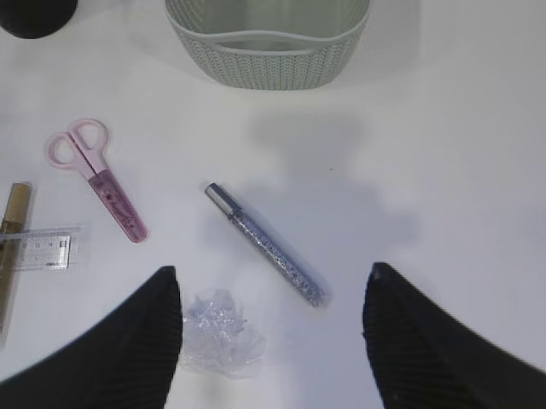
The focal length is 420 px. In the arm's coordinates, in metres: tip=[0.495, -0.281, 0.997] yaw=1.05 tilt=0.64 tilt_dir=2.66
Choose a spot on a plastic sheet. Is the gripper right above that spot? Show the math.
Plastic sheet: at (217, 333)
Spot straight below the gripper: (273, 278)
Gap right in the image ≈ -0.042 m
Gap up in the image ≈ -0.040 m
Image right, in the arm's axes = (cos(yaw), sin(yaw)) = (cos(1.05), sin(1.05)) = (0.498, 0.867)
Image up, in the arm's axes = (-sin(yaw), cos(yaw)) = (-0.867, 0.498)
Move = gap right * image right + gap up * image up = -0.042 * (0.498, 0.867) + (-0.040) * (-0.867, 0.498) = (0.014, -0.056) m
Goal = tip + move = (0.495, -0.281) + (0.014, -0.056) = (0.509, -0.337) m
Length of the move = sqrt(0.014^2 + (-0.056)^2) = 0.058 m
Lined up (within 0.02 m)? 0.058 >= 0.02, so no
